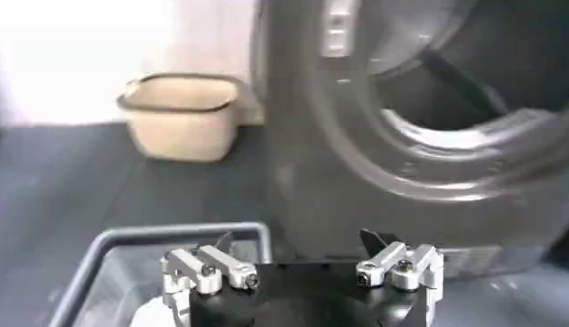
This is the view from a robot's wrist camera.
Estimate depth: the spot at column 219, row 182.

Around 1.014 meters

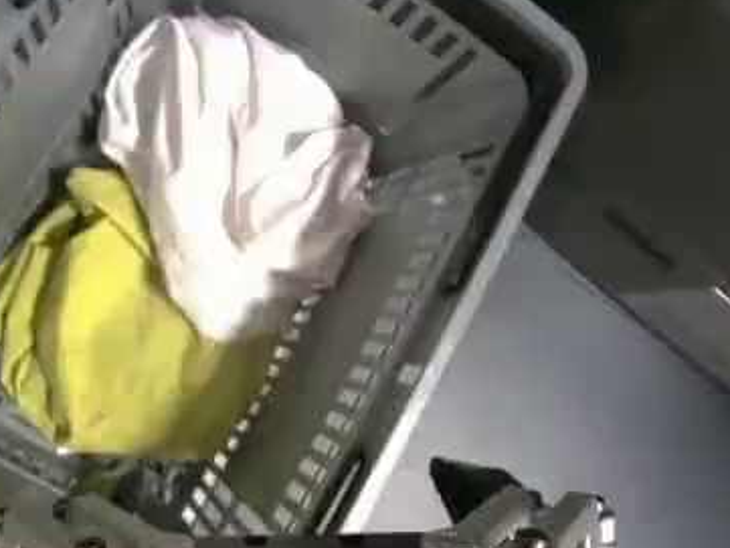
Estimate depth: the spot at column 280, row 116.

Around 0.473 meters

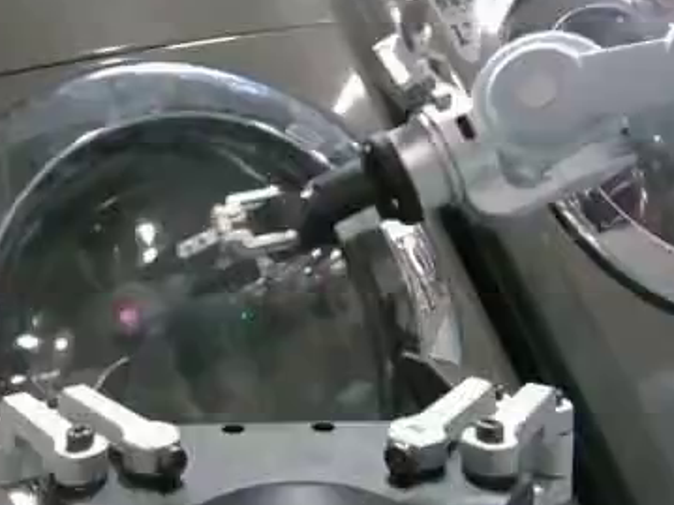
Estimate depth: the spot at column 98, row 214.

Around 0.569 meters

